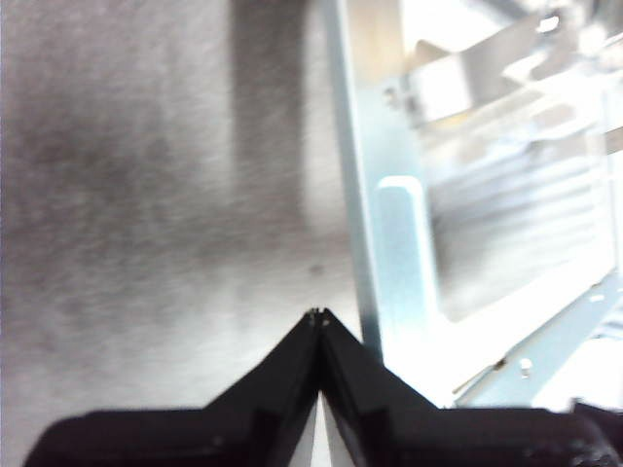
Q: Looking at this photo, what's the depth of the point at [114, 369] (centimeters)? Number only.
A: 13.6
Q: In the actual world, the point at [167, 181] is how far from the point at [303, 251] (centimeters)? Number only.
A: 6.4
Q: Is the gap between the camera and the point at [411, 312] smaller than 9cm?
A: no
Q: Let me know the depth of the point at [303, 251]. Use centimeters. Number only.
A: 18.5
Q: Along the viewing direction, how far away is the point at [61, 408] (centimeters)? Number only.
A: 12.8
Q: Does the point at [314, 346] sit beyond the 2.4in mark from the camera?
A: yes
